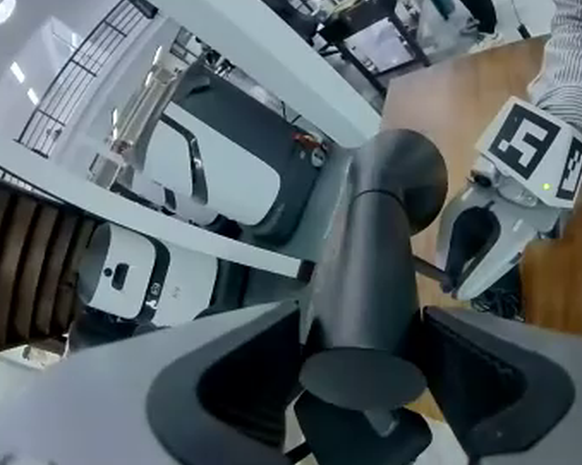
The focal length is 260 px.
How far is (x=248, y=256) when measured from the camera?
1.30m

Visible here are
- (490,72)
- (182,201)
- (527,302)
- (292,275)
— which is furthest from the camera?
(182,201)

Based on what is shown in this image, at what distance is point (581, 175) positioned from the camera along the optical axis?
131 mm

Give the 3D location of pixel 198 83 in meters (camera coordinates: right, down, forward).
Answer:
(-0.535, -0.770, 1.258)

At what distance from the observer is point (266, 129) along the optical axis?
59.54 inches

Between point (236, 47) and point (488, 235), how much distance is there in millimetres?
1243

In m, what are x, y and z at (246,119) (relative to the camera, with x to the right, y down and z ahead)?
(-0.281, -0.645, 1.435)

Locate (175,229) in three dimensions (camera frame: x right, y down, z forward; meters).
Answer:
(-0.486, -0.004, 1.110)

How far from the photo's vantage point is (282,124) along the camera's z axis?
5.162 ft

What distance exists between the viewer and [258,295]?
6.158 feet

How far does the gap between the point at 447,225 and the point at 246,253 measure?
1.13 metres

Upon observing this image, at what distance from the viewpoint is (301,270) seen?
1460 mm

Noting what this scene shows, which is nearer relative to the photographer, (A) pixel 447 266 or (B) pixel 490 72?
(A) pixel 447 266

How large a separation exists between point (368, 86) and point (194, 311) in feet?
7.07

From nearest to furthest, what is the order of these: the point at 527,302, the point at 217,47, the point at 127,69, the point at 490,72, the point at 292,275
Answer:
1. the point at 527,302
2. the point at 490,72
3. the point at 217,47
4. the point at 292,275
5. the point at 127,69

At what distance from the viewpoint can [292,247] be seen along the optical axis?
172.7 centimetres

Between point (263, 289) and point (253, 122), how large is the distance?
3.618 ft

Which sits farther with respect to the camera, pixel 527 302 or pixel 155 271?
pixel 155 271

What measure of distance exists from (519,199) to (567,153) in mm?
58

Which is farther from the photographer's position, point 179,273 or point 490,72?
point 179,273

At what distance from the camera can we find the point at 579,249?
0.853 ft

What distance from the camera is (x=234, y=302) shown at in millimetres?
1957

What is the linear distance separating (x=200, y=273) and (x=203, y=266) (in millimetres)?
52
